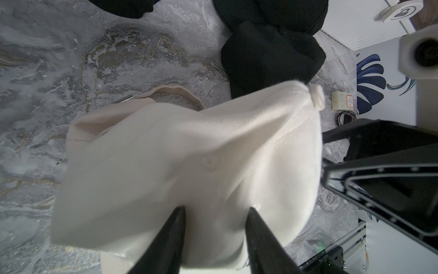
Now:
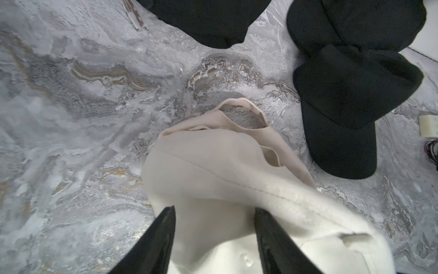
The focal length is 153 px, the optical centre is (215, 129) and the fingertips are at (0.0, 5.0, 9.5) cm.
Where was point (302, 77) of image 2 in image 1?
[225, 54]
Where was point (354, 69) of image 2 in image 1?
[267, 47]
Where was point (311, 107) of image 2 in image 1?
[237, 85]
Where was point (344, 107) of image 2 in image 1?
[261, 83]
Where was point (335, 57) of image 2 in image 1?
[252, 34]
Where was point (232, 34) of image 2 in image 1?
[139, 0]
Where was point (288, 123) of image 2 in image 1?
[216, 102]
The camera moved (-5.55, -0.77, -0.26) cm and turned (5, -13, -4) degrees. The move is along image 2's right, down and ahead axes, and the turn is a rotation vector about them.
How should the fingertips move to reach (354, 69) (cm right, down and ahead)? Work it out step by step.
Same point in image 1: (267, 47)
Lens distortion: small
With the camera's turn undone = (267, 47) rotated by (-5, 13, 4) degrees = (312, 61)
Shift in x = 312 - 354 = -42 px
Pixels from centre = 312 - 215 = 97 px
Depth = (focal length · move right - pixels from centre · move ahead) / shift = (153 · (-5.55) - 97 · (-0.26)) / (-42) = (-849.15 - (-25.22)) / (-42) = -823.93 / (-42) = 19.6 cm
Right of the camera ≈ 17.8 cm
Down from the camera ≈ -7.2 cm
Offset = (right, down, depth) - fingertips = (17.8, -7.2, 19.6) - (0.0, 5.0, 9.5) = (17.8, -12.2, 10.1) cm
Would closing now pinch that exact spot? no
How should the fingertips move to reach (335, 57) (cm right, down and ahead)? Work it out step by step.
Same point in image 1: (252, 34)
Lens distortion: small
With the camera's turn undone = (252, 34) rotated by (-5, 13, 4) degrees = (295, 48)
Shift in x = 295 - 335 = -40 px
Pixels from centre = 295 - 215 = 80 px
Depth = (focal length · move right - pixels from centre · move ahead) / shift = (153 · (-5.55) - 80 · (-0.26)) / (-40) = (-849.15 - (-20.8)) / (-40) = -828.35 / (-40) = 20.7 cm
Right of the camera ≈ 16.3 cm
Down from the camera ≈ -9.1 cm
Offset = (right, down, depth) - fingertips = (16.3, -9.1, 20.7) - (0.0, 5.0, 9.5) = (16.3, -14.1, 11.2) cm
Would closing now pinch that exact spot? no
